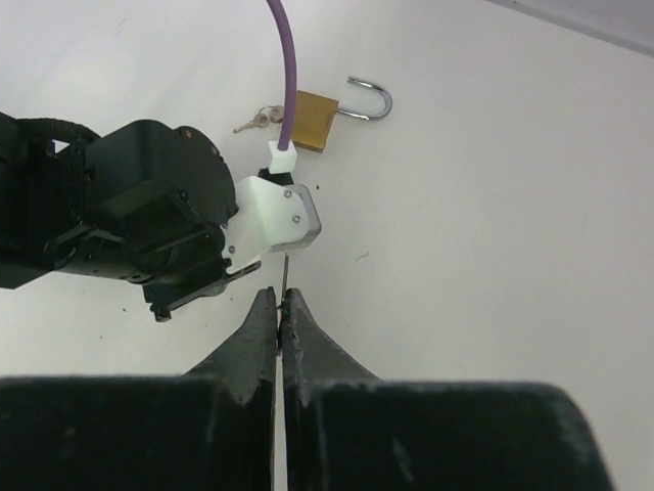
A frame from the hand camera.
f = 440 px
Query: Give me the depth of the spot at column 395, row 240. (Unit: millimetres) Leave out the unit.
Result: 472
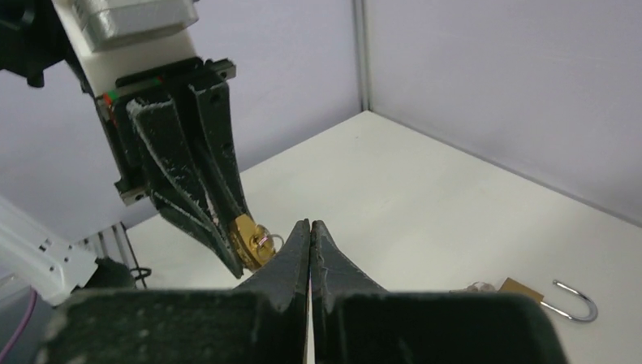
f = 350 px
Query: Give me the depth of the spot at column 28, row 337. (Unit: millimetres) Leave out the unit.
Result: 565
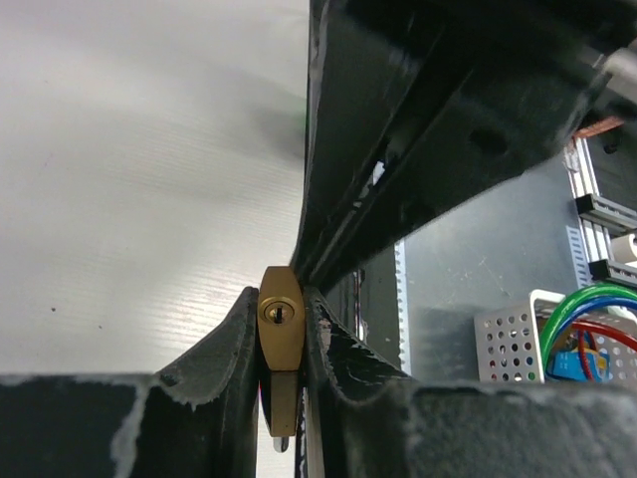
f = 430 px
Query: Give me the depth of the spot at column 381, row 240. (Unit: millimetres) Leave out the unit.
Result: 126
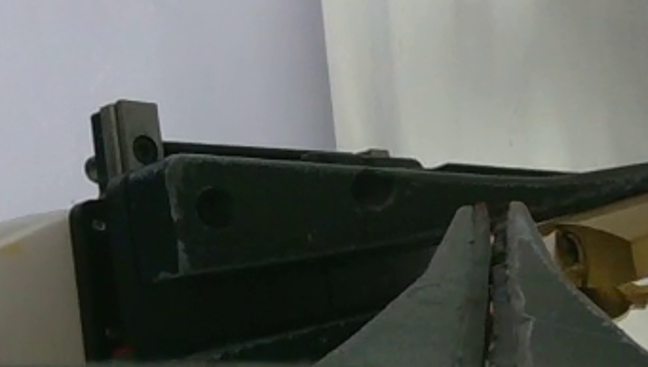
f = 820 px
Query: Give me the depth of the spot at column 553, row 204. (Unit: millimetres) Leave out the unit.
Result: 174
